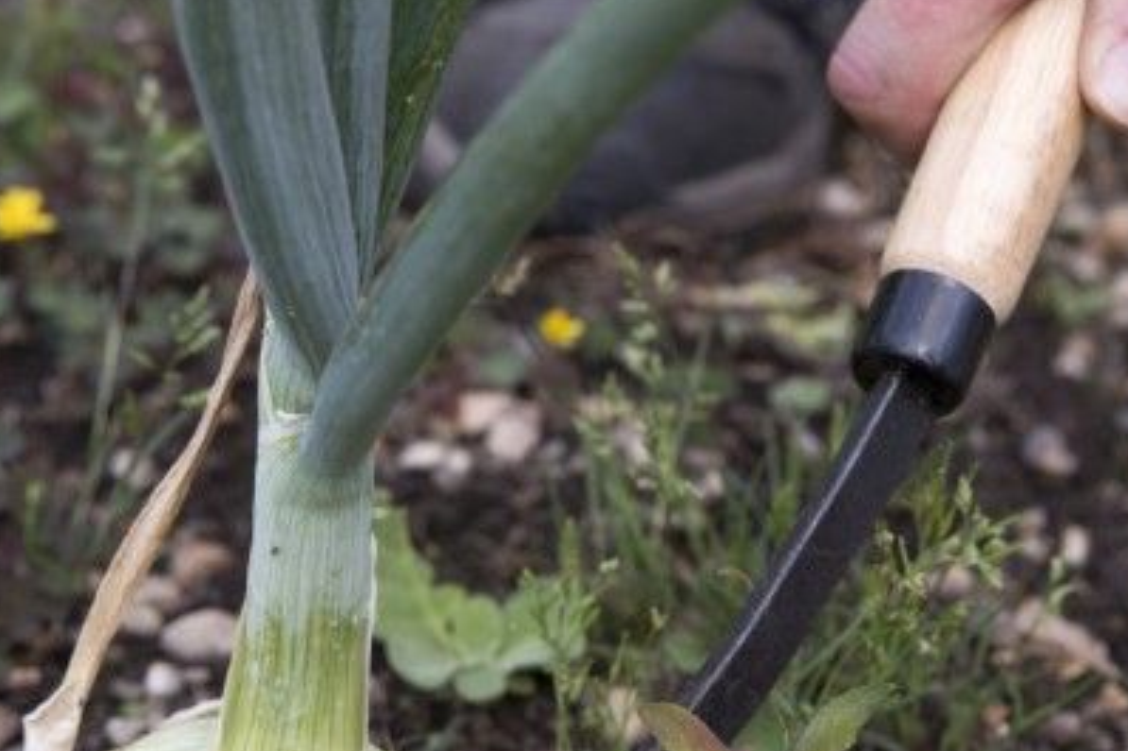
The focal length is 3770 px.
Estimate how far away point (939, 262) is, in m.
0.750
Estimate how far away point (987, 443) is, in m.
1.023
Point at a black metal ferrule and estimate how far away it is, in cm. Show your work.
Position in the image: (925, 332)
Endpoints: (863, 324), (987, 341)
Size in the image = √((987 − 863)² + (341 − 324)²) = 125 px
True size ≈ 2.5 cm
Depth = focal length × true size / size in the image = 3770 × 2.5 / 125 = 75.4 cm
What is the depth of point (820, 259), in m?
1.115
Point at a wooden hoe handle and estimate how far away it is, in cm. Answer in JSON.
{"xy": [1001, 154], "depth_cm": 75.8}
